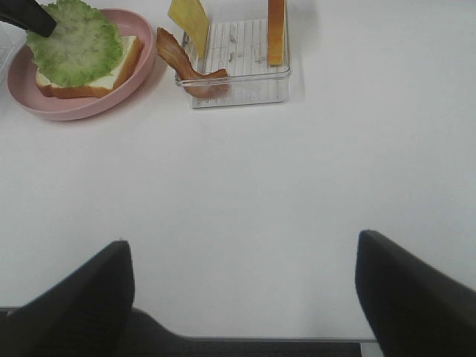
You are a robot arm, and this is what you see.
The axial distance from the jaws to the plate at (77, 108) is 34 centimetres.
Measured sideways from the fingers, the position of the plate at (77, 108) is 18 centimetres to the left.
